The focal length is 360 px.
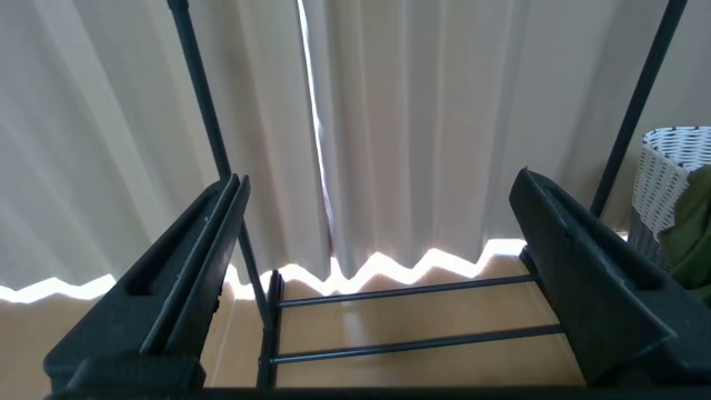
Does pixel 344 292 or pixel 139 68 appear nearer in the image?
pixel 139 68

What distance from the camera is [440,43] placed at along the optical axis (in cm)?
74.0

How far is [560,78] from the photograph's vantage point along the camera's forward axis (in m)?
0.799

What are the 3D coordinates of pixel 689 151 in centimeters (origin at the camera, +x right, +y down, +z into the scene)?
(71.0, -9.4, 74.8)

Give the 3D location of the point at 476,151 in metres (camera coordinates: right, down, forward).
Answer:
(0.295, -0.108, 0.851)

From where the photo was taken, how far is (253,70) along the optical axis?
761mm

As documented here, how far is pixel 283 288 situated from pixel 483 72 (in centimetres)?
76.2

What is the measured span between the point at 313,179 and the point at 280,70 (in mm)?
251

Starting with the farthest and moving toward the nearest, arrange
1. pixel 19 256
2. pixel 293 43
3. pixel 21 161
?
pixel 19 256
pixel 21 161
pixel 293 43

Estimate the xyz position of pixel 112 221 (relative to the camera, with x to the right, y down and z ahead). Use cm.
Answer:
(-63.8, 6.6, 96.9)

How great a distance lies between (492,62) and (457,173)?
0.273 m

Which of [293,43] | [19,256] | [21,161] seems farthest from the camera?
[19,256]

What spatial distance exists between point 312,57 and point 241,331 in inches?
27.48

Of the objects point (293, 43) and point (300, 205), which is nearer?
point (293, 43)

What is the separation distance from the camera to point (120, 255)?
1026 mm

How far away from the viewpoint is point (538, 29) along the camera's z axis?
2.439 ft

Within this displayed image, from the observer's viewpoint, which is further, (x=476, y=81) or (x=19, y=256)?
(x=19, y=256)

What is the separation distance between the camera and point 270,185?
0.920 metres

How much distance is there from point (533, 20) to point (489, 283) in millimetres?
659

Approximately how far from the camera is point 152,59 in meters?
0.711

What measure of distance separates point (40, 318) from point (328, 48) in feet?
3.701

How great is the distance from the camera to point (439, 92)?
796 millimetres

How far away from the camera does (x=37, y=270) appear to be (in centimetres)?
107.6
